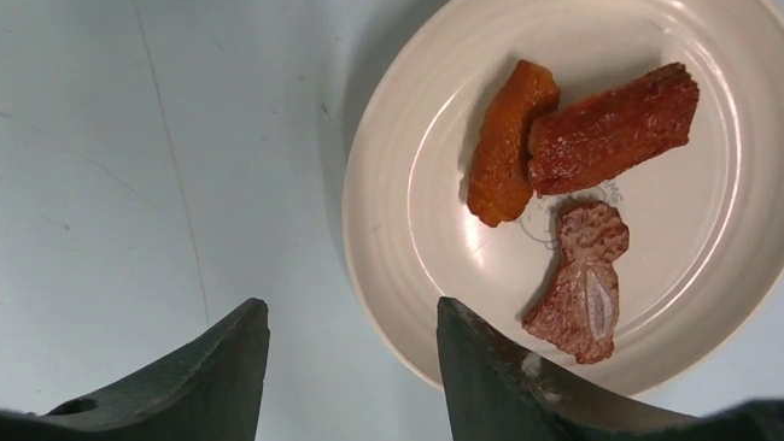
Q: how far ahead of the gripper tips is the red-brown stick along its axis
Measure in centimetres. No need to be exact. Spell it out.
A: eight centimetres
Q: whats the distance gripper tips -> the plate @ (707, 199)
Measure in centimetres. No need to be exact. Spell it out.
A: nineteen centimetres
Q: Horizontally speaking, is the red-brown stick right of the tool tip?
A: yes
